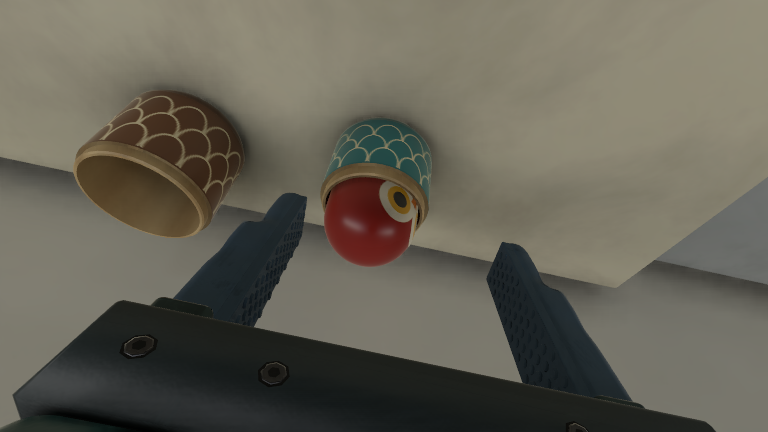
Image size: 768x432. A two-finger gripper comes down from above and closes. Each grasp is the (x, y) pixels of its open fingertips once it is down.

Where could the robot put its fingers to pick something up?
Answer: [[311, 192], [433, 225]]

